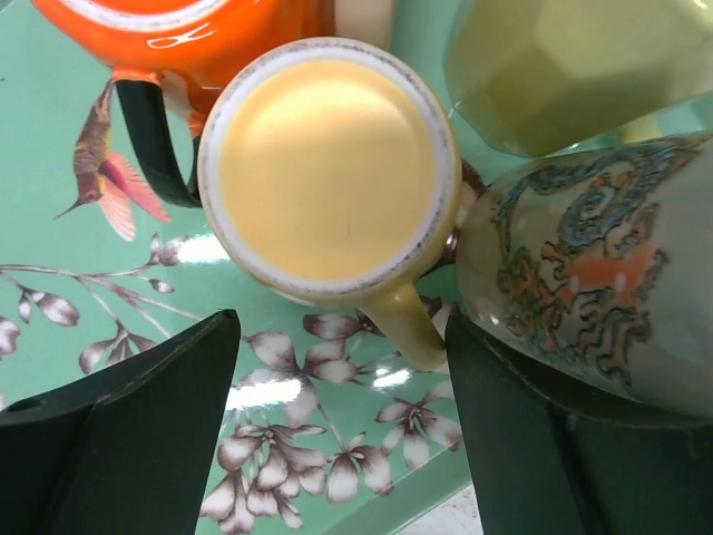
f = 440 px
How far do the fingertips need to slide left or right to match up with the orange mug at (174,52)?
Roughly 44 mm to the left for the orange mug at (174,52).
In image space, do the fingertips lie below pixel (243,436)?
No.
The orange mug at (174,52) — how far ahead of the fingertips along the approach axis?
Looks like 37 mm.
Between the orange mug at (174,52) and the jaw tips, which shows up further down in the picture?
In the picture, the jaw tips appear further down.
